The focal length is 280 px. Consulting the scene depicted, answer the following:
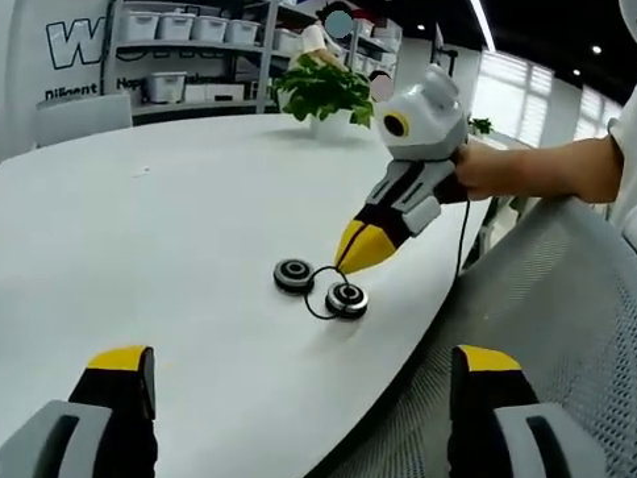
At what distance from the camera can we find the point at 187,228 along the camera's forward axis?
1.174 feet

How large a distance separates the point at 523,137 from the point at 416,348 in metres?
6.011

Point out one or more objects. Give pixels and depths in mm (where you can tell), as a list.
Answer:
- ring (317, 299)
- wheels (291, 275): 286 mm

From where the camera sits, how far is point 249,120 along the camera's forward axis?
115.7cm

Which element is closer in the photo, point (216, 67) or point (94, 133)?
point (94, 133)

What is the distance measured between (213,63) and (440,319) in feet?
10.233

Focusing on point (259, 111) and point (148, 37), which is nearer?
point (148, 37)

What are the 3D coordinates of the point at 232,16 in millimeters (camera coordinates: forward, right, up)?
(2172, -923, 2375)

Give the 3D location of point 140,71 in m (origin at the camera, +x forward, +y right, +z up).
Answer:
(1.826, -1.647, 1.518)

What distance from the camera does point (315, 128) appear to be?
0.945 meters

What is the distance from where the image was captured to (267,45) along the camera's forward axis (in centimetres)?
213.2

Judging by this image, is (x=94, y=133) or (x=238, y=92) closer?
(x=94, y=133)

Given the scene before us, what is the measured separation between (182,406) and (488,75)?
637.1cm

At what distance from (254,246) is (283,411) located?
0.708ft

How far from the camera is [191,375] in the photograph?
0.607 ft

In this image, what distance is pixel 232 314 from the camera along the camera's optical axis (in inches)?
9.83

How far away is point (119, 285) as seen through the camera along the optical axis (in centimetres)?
24.2

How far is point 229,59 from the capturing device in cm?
248.0
